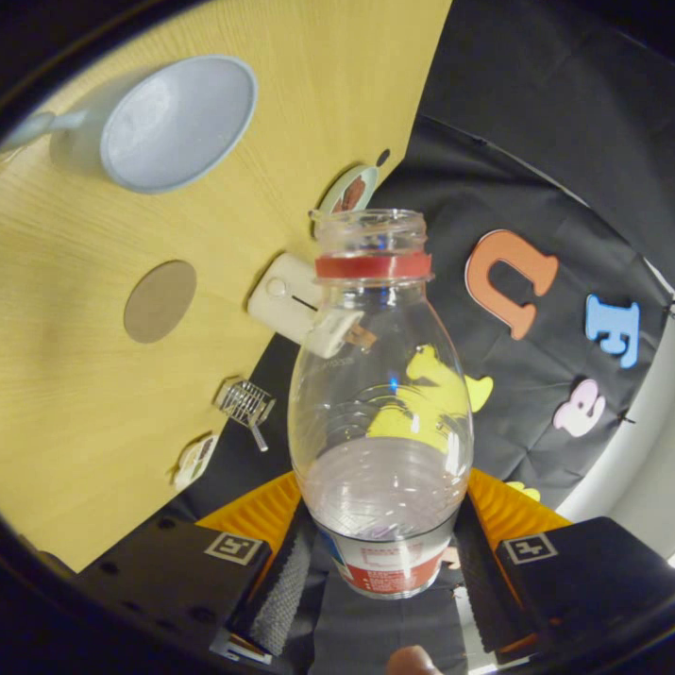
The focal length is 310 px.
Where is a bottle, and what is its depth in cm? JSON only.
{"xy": [379, 401], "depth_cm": 8.2}
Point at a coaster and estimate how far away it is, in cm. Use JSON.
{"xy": [160, 300], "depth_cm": 26.3}
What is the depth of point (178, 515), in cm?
75.2
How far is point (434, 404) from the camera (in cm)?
8.5
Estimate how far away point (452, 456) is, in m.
0.09
